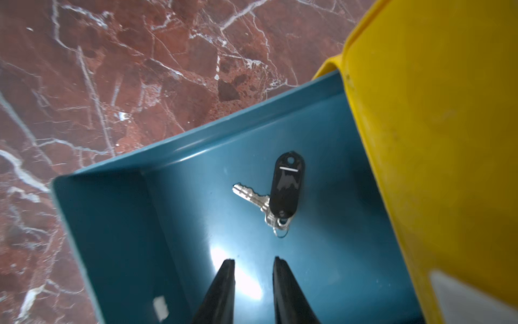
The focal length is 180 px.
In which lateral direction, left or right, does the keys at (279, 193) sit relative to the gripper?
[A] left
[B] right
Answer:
B
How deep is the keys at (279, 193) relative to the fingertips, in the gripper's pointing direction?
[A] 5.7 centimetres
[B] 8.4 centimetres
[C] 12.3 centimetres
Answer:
A
